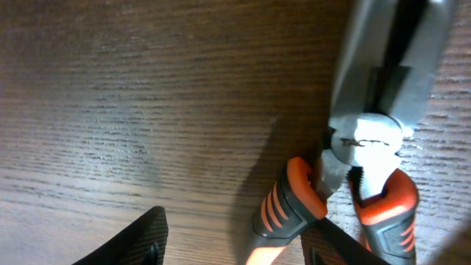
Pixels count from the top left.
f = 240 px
At what distance from the camera does the pliers appear? (in centimetres) Leave out the unit.
=> 5.1
In the wrist view, how should the gripper be shifted to sit in line with the pliers? (in centimetres) Leave out the unit. Count right and down as positive.
=> +3.5, -6.8
